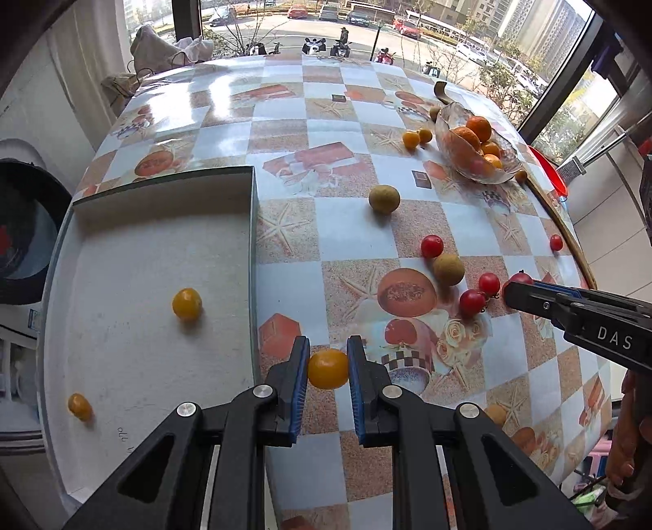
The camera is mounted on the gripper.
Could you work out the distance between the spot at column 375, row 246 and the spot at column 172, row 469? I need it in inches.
Just about 7.8 in.
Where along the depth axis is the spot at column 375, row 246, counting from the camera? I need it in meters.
That's 0.207 m.
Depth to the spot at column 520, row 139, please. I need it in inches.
Somewhere near 13.9 in.
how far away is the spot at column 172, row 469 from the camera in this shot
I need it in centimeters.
Approximately 4.0 cm.
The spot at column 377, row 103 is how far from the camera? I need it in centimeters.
Roughly 29.9 cm.
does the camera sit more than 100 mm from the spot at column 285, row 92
yes
